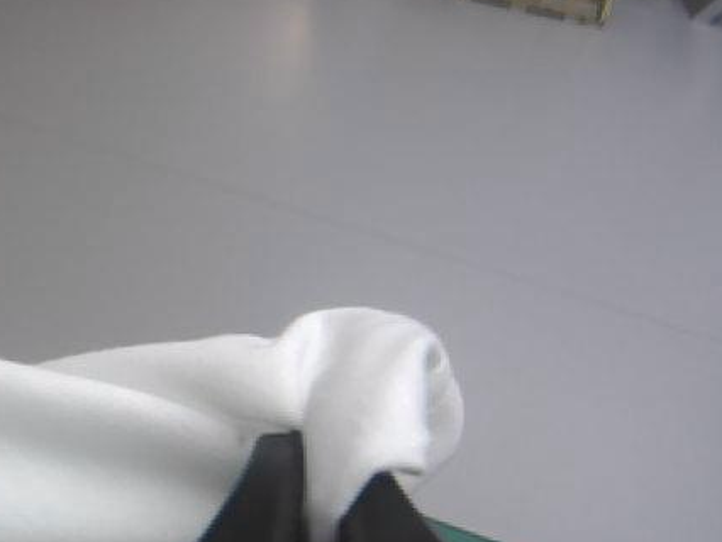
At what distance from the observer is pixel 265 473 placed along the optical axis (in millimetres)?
103

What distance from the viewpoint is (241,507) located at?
95 mm

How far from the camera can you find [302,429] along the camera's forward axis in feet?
0.399

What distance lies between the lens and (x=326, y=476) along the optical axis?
0.349 ft

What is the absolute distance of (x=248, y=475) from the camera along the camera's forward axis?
0.340 feet
